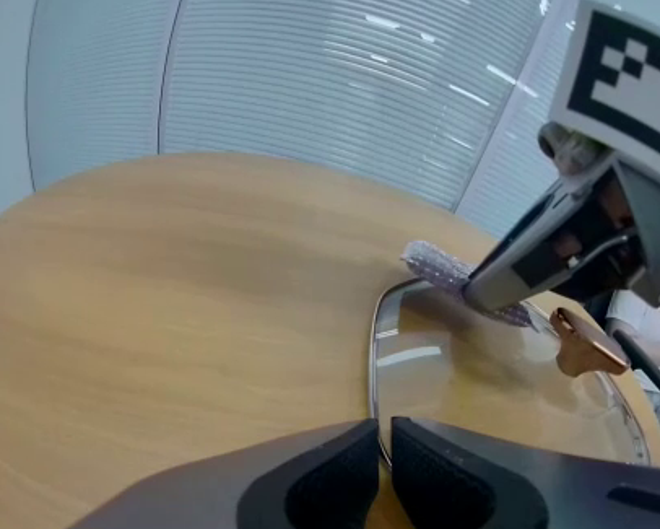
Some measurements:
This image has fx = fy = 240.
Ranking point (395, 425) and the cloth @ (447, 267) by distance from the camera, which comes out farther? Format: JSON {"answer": "cloth @ (447, 267)"}
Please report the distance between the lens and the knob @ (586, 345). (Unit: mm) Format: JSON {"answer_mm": 99}
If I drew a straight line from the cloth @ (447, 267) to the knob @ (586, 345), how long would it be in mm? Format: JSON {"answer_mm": 114}
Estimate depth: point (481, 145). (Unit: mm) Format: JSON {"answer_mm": 615}
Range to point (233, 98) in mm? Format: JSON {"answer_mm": 692}
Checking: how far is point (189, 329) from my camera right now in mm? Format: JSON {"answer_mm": 143}
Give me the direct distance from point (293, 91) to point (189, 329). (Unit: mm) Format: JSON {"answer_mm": 744}
